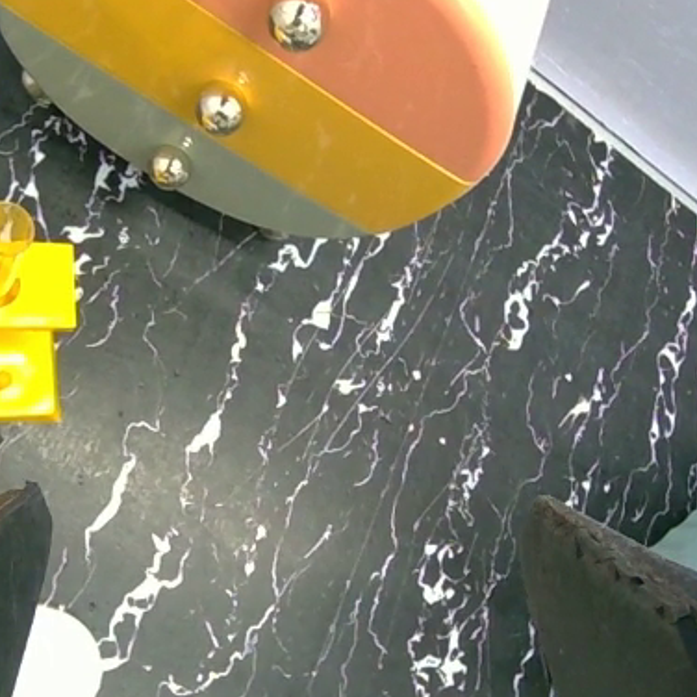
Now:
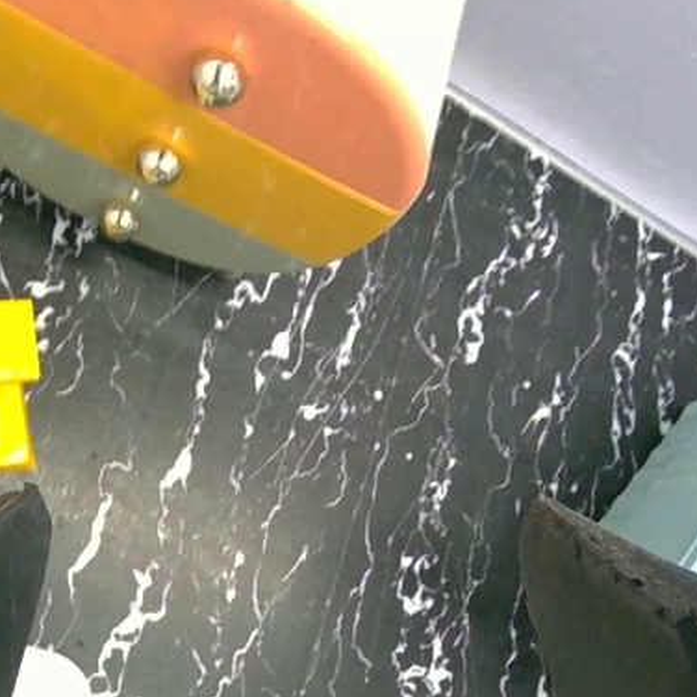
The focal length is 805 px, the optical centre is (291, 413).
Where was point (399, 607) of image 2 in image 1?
[419, 594]
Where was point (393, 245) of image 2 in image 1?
[445, 220]
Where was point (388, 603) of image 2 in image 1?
[408, 590]
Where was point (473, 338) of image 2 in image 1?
[518, 324]
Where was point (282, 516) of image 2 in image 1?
[308, 491]
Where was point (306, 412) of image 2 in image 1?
[342, 386]
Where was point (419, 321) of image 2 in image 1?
[465, 302]
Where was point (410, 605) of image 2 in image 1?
[430, 594]
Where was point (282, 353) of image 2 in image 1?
[322, 322]
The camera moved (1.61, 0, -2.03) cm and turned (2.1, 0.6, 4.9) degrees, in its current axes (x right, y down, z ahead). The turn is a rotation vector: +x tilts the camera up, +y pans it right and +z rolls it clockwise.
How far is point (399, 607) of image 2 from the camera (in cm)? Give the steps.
In image 1: (419, 594)
Lens distortion: small
Without the rotation = (419, 594) rotated by (-2.1, -0.6, -4.9) degrees = (428, 614)
Disparity in x = 428 - 399 = 29 px
Pixels from centre = 428 - 291 = 137 px
Depth = (focal length × move right - pixels from centre × move ahead) / disparity = (805 × 1.61 - 137 × (-2.03)) / 29 = (1296.05 - (-278.11)) / 29 = 1574.16 / 29 = 54.3 cm
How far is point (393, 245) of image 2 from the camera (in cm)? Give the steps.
In image 1: (445, 220)
Lens distortion: small
Without the rotation = (445, 220) rotated by (-2.1, -0.6, -4.9) degrees = (419, 239)
Disparity in x = 419 - 393 = 26 px
Pixels from centre = 419 - 291 = 128 px
Depth = (focal length × move right - pixels from centre × move ahead) / disparity = (805 × 1.61 - 128 × (-2.03)) / 26 = (1296.05 - (-259.84)) / 26 = 1555.89 / 26 = 59.8 cm
